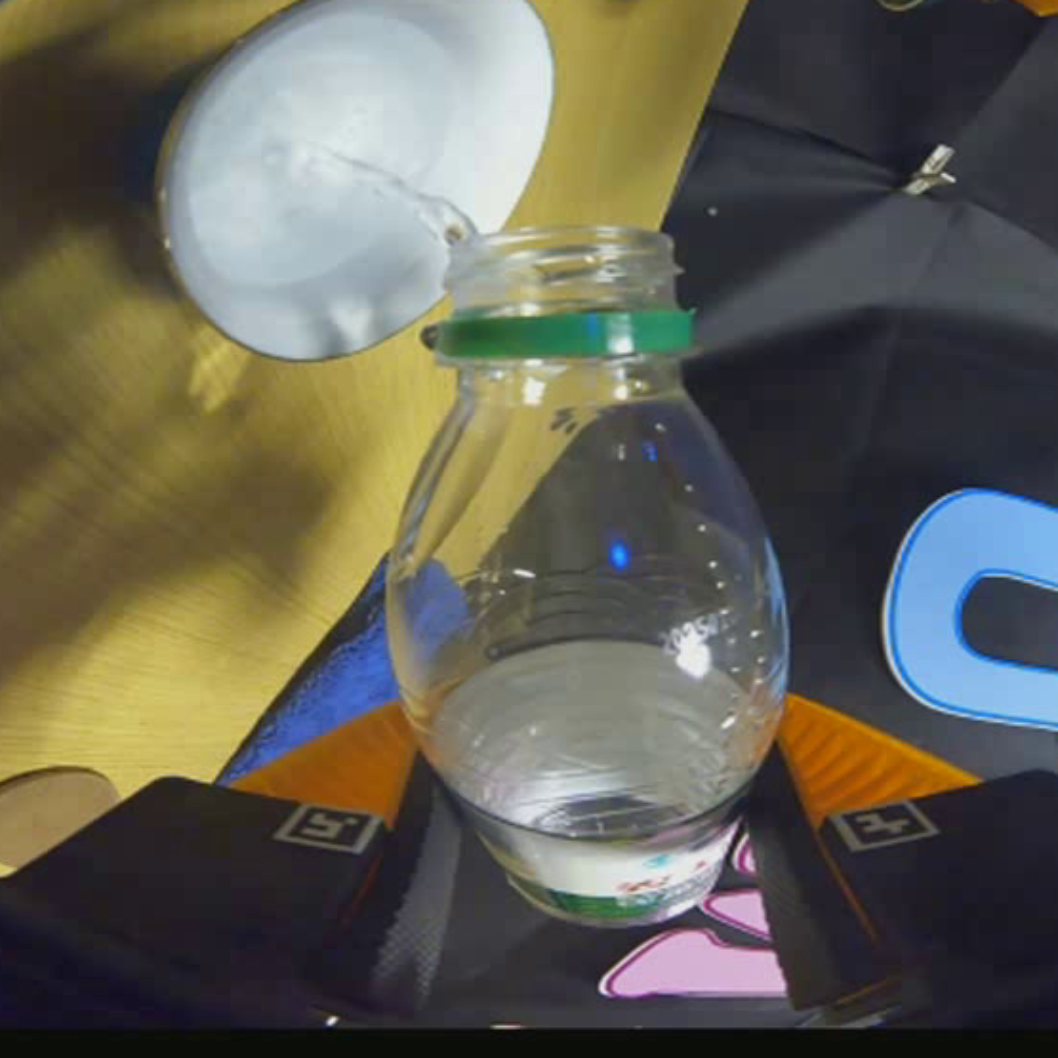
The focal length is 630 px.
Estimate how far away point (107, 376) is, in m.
0.11
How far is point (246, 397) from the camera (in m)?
0.15
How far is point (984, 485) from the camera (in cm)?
64.1
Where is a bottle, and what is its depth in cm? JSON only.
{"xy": [584, 586], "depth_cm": 8.4}
